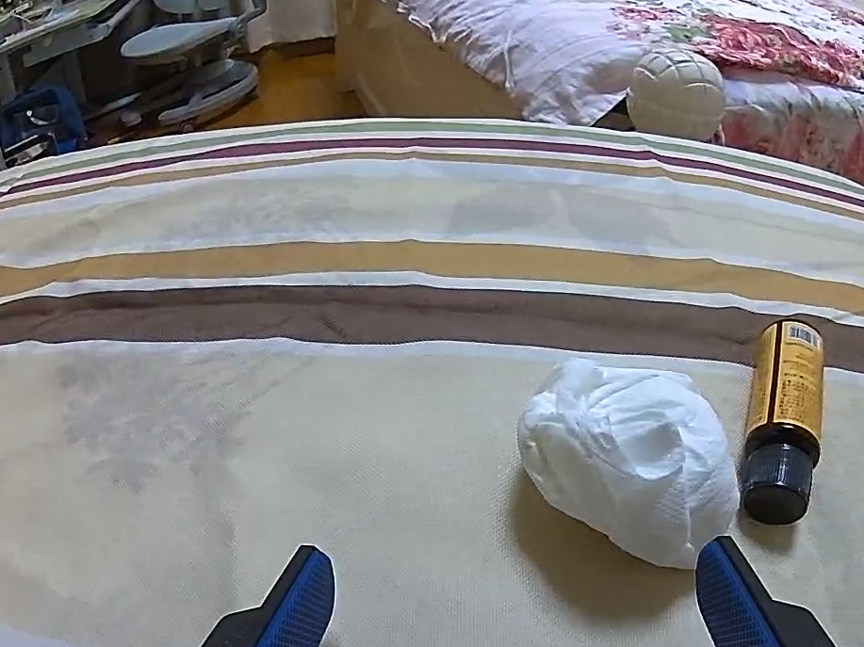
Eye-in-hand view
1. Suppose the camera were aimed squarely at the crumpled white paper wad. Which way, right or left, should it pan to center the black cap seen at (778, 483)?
Right.
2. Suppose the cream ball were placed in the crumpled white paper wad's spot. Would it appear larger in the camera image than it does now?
Yes.
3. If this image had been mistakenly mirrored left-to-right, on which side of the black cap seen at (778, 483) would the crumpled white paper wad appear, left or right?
Right.
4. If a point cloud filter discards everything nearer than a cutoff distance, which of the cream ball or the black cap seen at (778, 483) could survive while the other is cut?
The cream ball.
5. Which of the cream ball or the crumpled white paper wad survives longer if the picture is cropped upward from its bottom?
The cream ball.
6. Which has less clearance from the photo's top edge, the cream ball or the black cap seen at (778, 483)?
The cream ball.
